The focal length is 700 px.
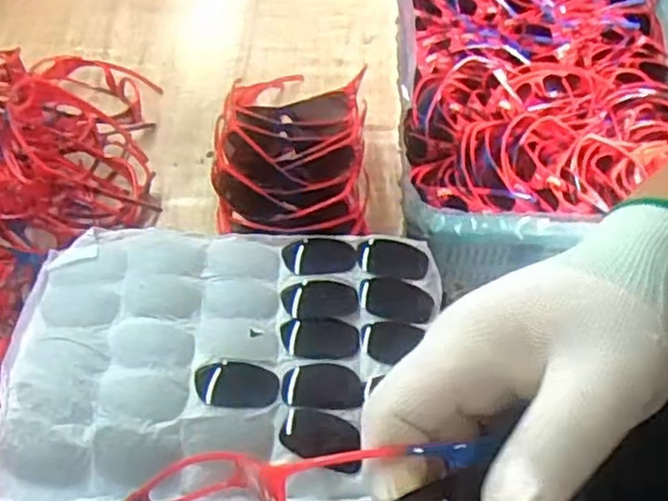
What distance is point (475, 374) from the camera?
0.236m

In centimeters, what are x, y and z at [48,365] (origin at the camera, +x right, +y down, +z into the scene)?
(-19.0, 7.6, 47.7)

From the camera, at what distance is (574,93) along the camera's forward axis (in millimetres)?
1029

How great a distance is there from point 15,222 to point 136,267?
16.2cm

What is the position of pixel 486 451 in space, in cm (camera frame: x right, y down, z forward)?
(5.3, 6.9, 24.0)

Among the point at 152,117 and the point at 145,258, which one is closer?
the point at 145,258

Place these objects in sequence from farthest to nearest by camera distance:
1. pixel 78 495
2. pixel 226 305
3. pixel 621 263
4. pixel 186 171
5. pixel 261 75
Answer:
pixel 261 75
pixel 186 171
pixel 226 305
pixel 78 495
pixel 621 263

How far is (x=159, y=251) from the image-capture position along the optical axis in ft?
1.749

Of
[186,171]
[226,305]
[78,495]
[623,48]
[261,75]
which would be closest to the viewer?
[78,495]

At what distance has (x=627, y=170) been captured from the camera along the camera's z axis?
85.0 cm

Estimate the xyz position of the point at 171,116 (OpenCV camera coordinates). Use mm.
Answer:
(-178, -147, 785)

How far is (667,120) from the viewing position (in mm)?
954

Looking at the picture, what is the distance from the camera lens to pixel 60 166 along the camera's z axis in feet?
2.221

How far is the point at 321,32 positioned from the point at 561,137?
33.5 centimetres

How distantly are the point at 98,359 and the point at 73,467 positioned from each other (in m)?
0.071

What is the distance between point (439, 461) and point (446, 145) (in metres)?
0.734

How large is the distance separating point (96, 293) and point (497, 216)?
41.5 centimetres

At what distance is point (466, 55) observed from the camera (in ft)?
3.342

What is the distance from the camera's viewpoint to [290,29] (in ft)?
2.863

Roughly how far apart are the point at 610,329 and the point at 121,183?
59.6cm

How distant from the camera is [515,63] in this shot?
1.032m

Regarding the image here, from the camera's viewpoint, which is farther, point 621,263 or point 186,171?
point 186,171

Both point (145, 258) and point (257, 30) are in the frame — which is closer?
point (145, 258)
